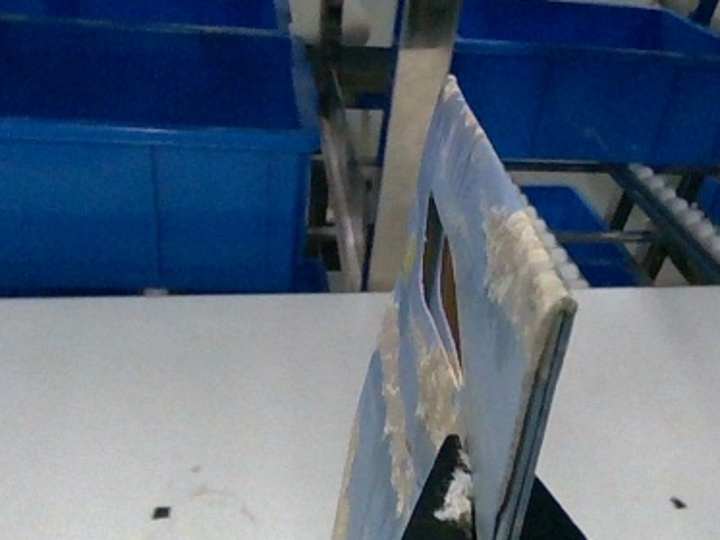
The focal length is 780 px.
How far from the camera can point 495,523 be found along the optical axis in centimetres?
7.5

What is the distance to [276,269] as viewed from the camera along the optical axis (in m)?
0.76

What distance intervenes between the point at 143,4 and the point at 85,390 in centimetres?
80.9

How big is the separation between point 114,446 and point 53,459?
0.137ft

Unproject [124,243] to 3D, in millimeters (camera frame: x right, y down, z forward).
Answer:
(-214, -24, 725)

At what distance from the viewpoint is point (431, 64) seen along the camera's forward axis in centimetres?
55.8

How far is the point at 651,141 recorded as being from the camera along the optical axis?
3.695 feet

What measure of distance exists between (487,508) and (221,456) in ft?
1.70

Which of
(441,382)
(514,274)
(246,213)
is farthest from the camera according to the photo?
(246,213)

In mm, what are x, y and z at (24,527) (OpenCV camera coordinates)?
(-218, 169, 514)

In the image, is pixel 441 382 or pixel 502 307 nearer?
pixel 502 307

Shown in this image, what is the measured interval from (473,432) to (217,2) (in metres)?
1.25

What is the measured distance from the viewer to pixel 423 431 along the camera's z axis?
0.12 metres

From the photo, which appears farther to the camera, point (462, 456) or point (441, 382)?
point (441, 382)

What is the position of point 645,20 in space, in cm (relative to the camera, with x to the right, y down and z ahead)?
(49.4, -43.3, 132.3)

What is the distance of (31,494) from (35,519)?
0.02 meters

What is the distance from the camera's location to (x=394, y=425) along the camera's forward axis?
0.464ft

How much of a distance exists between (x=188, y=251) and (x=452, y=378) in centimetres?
65.2

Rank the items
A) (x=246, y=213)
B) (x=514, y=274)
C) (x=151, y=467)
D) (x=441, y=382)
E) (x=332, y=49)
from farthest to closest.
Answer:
(x=332, y=49), (x=246, y=213), (x=151, y=467), (x=441, y=382), (x=514, y=274)

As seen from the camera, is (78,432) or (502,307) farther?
(78,432)

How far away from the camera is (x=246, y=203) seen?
28.18 inches

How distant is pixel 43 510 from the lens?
0.53 metres

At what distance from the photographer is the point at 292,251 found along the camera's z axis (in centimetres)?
75.3
